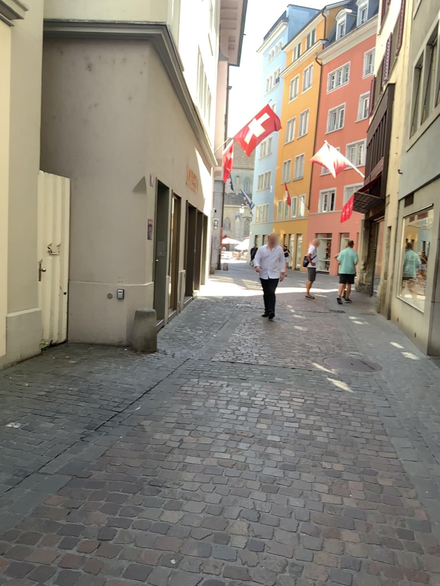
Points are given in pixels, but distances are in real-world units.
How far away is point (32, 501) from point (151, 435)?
1.09m

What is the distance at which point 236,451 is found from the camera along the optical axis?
338 centimetres

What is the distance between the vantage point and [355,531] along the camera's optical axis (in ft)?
8.23

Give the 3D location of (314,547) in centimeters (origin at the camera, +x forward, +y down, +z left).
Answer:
(235, 123, -45)

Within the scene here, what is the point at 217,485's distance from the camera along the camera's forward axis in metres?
2.87

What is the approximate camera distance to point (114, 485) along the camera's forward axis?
9.25 ft

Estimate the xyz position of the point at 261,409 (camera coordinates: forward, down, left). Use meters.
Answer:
(4.30, 1.04, -0.35)

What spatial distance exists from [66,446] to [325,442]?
6.10 feet

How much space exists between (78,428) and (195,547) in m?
1.70

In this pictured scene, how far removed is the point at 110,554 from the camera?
221 centimetres

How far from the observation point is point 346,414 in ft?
14.2

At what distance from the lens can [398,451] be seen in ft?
11.8

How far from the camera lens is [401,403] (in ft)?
15.8

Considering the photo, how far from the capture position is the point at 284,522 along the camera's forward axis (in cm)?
254

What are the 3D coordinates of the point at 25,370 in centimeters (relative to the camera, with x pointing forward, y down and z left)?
(492, 80, 196)
